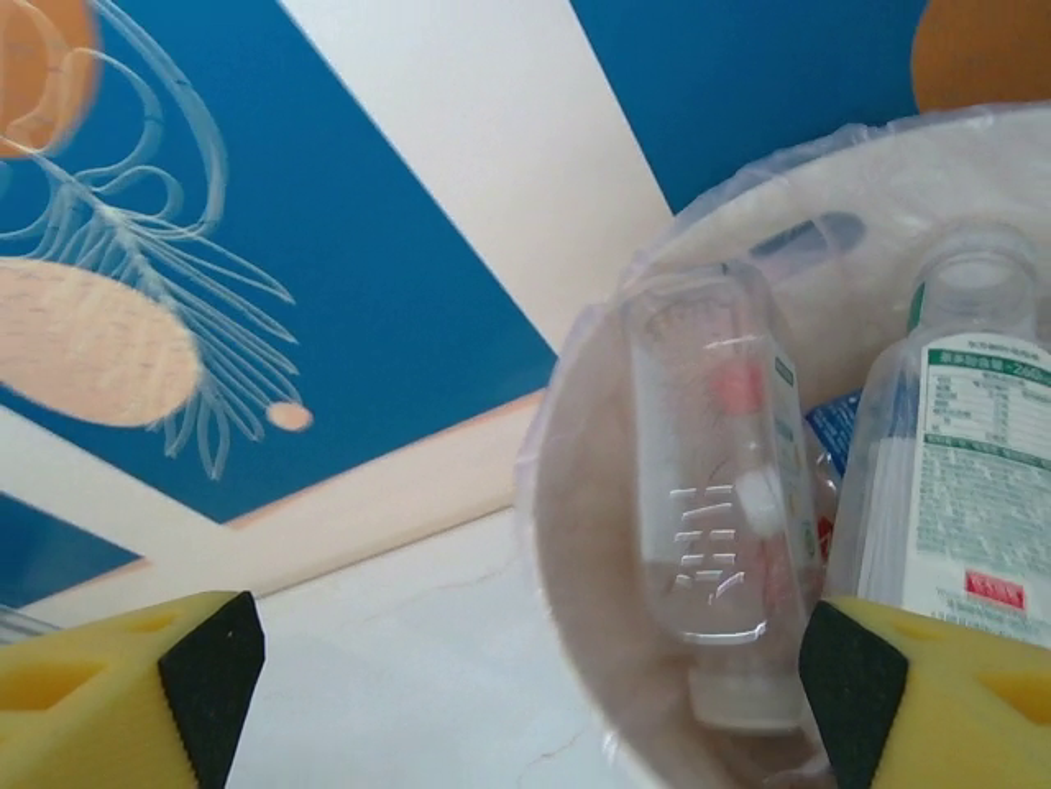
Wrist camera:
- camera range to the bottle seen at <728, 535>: 22.0 centimeters
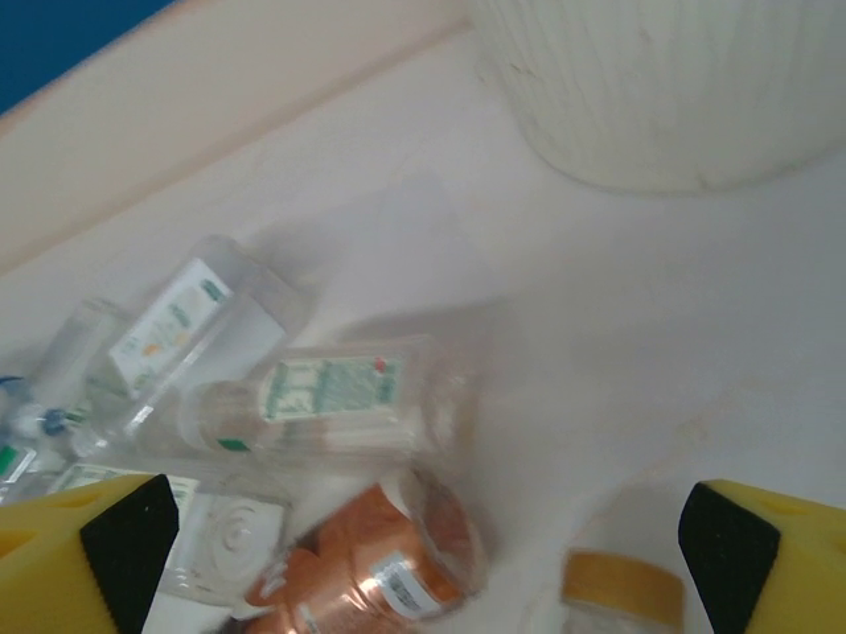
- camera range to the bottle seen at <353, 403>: 22.9 centimeters
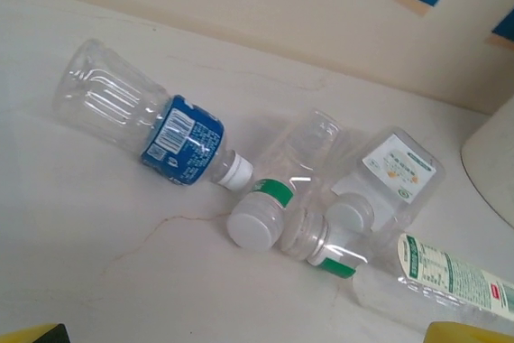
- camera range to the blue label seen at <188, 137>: 25.9 centimeters
